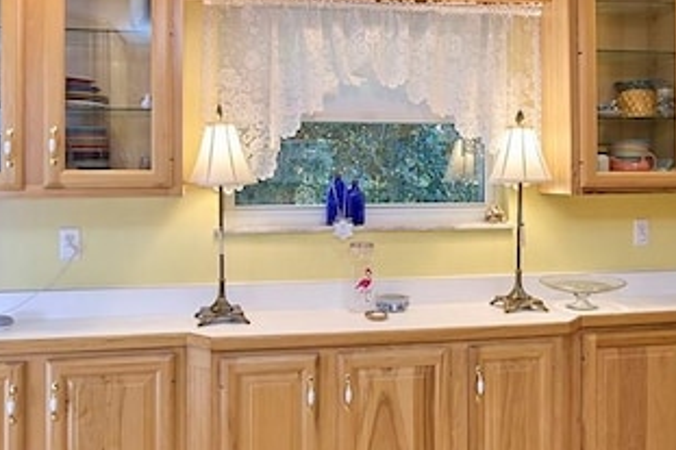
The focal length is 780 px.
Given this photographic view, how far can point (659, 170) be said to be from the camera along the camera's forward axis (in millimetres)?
3040

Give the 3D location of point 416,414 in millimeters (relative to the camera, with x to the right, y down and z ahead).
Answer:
(276, 659, 2668)

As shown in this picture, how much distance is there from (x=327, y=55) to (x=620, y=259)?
1543 mm

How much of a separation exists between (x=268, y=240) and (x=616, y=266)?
151cm

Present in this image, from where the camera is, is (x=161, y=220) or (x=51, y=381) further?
(x=161, y=220)

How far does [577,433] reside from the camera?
9.30ft

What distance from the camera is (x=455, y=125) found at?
3.06 m

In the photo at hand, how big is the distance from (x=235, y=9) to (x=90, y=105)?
0.64 metres

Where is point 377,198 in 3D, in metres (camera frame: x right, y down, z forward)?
(0.17, -0.11, 3.19)

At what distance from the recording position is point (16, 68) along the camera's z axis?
2.63 m

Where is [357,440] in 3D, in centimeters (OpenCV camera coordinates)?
(7, 74, 265)

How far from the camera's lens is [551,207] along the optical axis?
128 inches

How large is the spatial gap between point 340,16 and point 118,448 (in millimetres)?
1740

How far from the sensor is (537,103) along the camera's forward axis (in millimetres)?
3096

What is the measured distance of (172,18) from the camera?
270 centimetres

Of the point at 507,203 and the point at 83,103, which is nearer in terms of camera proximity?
the point at 83,103

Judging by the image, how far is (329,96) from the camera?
309cm

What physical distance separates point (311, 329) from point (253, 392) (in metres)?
0.29

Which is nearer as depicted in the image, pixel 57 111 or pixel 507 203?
pixel 57 111

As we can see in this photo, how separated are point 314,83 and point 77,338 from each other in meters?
1.24

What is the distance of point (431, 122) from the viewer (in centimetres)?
319
